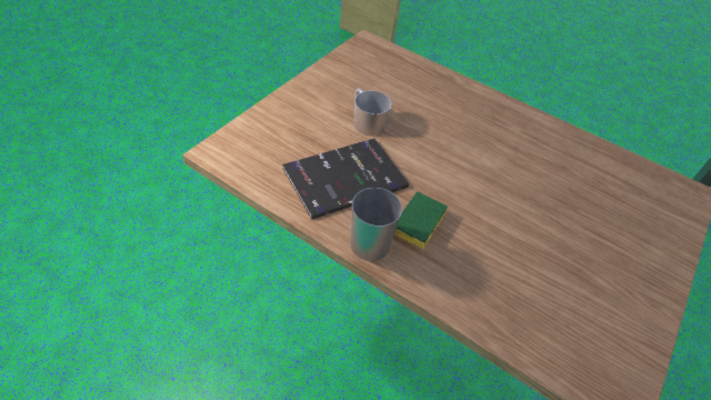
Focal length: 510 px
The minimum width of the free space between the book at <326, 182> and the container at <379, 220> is 6.1 centimetres.
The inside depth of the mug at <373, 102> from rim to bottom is 6.9 centimetres.
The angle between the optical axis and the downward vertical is 41°.
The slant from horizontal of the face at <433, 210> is 0°.
